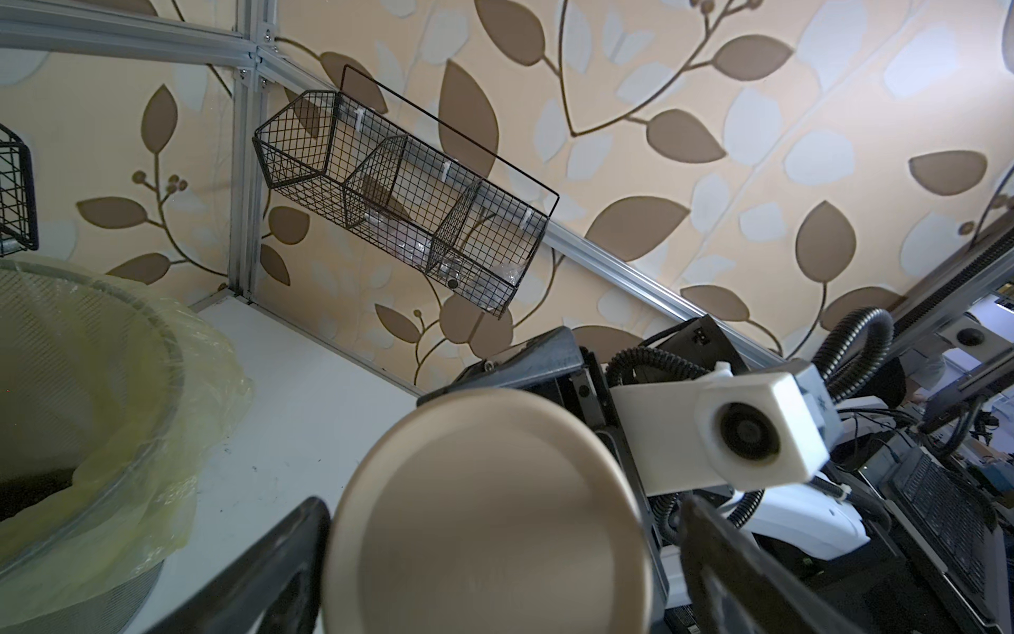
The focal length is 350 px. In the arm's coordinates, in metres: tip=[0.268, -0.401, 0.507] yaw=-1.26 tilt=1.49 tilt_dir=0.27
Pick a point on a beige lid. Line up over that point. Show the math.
Beige lid: pixel (488, 522)
Going straight down, the gripper lands at: (506, 516)
Error right in the picture ≈ -0.007 m
Error up in the picture ≈ -0.006 m
Picture right, in the arm's axes = (cos(yaw), sin(yaw)) = (cos(-1.26), sin(-1.26)) = (0.306, -0.952)
Picture up, in the arm's axes = (-sin(yaw), cos(yaw)) = (0.952, 0.306)
Move = error right × picture right + error up × picture up = -0.007 × (0.306, -0.952) + (-0.006) × (0.952, 0.306) = (-0.008, 0.005) m
Target = tip + move = (0.268, -0.401) + (-0.008, 0.005) = (0.260, -0.396) m
Distance to move = √((-0.008)² + 0.005²) = 0.009 m
Lined up to begin with (within 0.02 m)? 0.009 < 0.02, so yes
